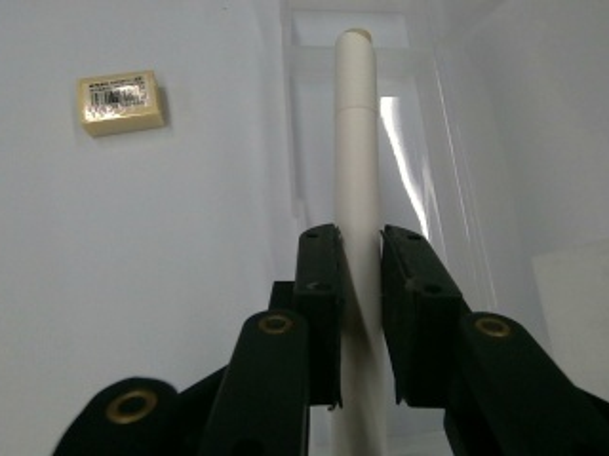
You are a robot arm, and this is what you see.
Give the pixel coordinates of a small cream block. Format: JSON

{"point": [120, 99]}

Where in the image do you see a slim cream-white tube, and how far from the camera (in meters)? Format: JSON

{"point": [353, 143], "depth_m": 0.106}

